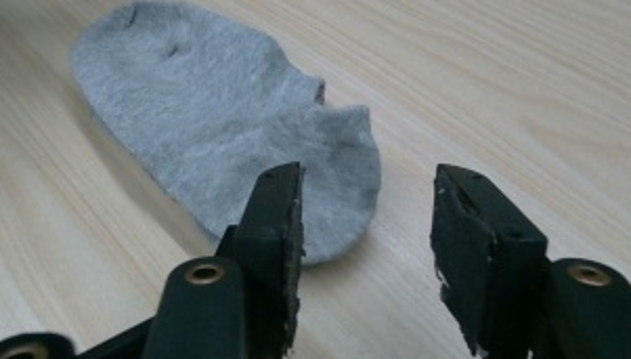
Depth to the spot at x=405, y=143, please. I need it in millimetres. 201
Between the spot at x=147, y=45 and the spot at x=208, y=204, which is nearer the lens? spot at x=208, y=204
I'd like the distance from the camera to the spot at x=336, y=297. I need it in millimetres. 164
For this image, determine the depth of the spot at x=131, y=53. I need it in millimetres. 218
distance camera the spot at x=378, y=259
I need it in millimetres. 171
